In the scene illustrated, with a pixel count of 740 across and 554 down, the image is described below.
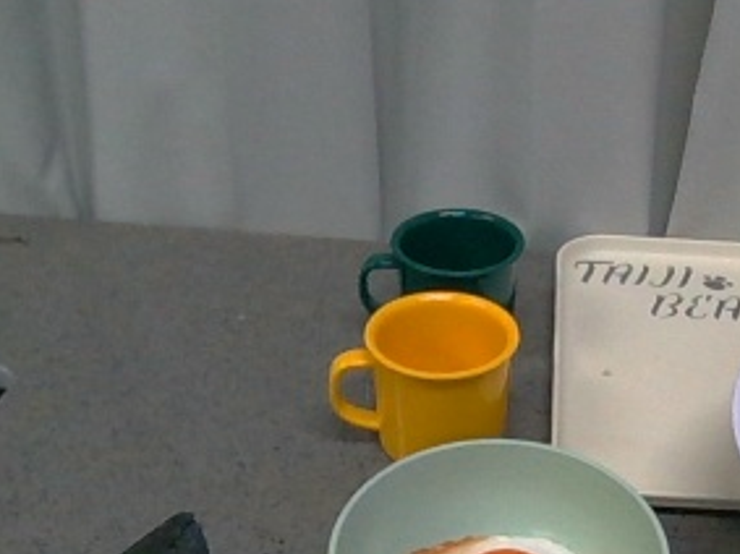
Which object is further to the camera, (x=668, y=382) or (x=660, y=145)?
(x=660, y=145)

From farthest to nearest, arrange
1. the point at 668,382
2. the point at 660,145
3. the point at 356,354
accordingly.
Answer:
the point at 660,145
the point at 668,382
the point at 356,354

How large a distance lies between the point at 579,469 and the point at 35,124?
19.54 inches

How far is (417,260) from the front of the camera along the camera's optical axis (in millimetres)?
615

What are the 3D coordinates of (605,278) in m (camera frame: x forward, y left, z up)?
(0.697, -0.160, -0.001)

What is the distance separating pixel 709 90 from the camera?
649 millimetres

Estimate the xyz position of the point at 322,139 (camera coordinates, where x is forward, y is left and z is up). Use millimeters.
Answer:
(729, 29, 92)

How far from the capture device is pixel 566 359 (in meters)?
0.616

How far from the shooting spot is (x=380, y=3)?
685mm

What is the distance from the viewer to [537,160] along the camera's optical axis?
2.321 feet

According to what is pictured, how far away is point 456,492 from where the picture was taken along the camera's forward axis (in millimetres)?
457

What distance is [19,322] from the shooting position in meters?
0.682

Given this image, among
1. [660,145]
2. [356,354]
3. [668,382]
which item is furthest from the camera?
[660,145]

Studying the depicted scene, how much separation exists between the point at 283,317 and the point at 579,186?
0.713 feet

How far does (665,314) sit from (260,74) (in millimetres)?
307

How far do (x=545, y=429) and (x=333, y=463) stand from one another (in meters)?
0.116

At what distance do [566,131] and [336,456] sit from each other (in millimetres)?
280

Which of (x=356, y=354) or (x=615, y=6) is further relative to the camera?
(x=615, y=6)

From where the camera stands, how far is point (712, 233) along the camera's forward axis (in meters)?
0.703

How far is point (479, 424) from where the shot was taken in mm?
515

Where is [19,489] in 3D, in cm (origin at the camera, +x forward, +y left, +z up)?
(53.9, 17.0, -10.6)

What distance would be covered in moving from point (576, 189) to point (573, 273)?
0.188 ft
